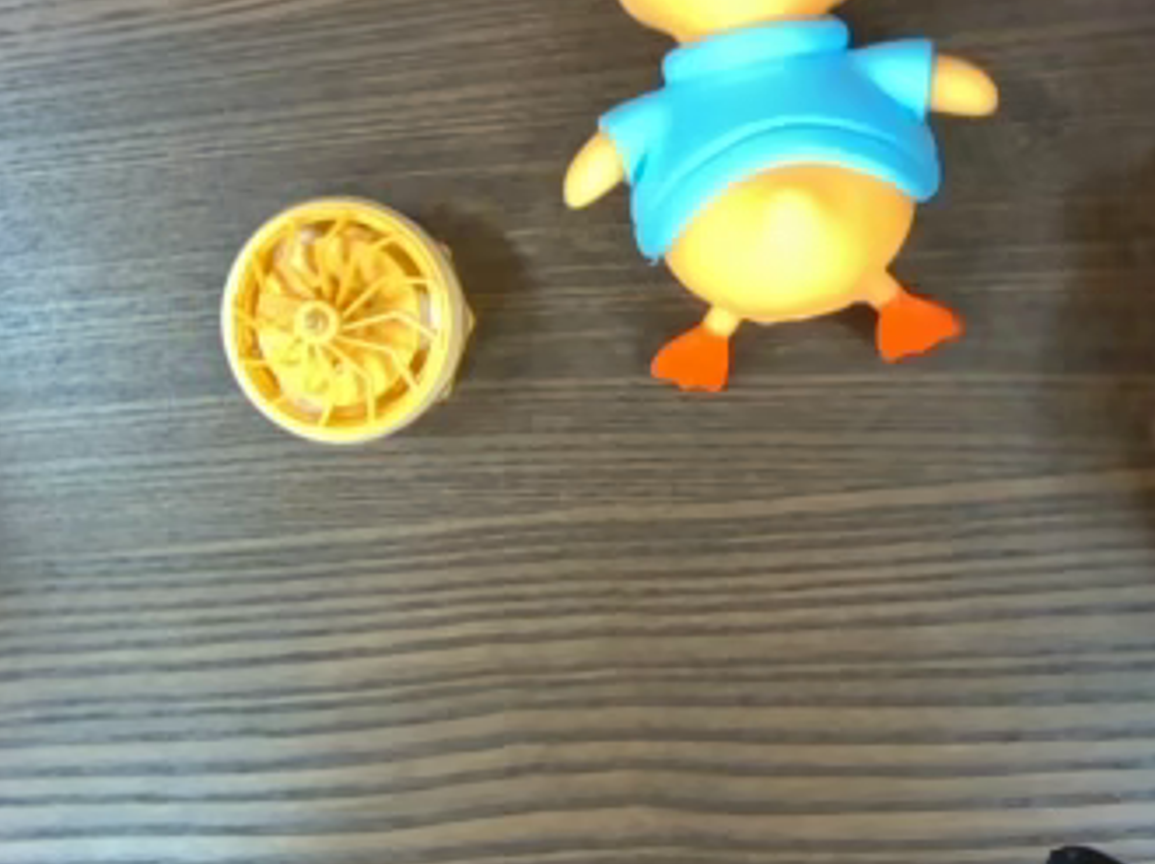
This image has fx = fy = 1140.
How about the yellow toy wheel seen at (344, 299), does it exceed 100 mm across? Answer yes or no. no
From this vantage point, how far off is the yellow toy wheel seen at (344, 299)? 237 mm
